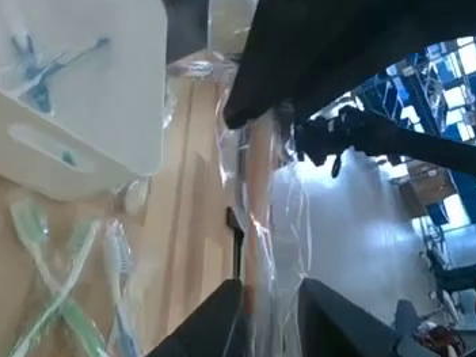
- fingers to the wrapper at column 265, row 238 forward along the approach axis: 11 millimeters
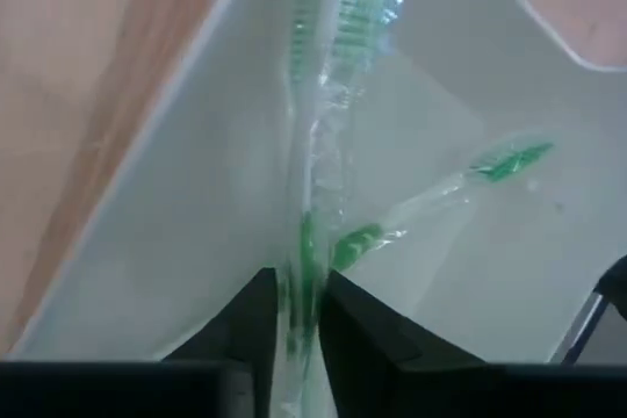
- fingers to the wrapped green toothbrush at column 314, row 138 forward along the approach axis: 49 millimeters
